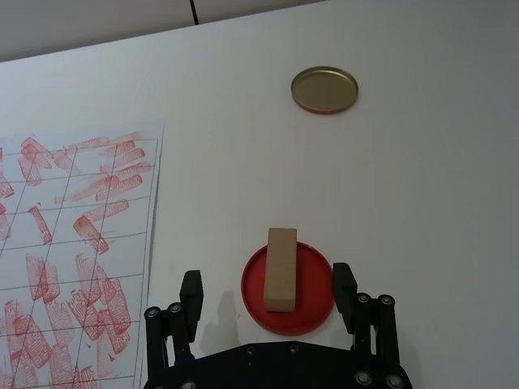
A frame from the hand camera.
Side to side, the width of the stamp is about 2 cm.
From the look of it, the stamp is 19 cm from the camera.
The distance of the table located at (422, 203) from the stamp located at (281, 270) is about 13 cm.
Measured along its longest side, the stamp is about 5 cm.
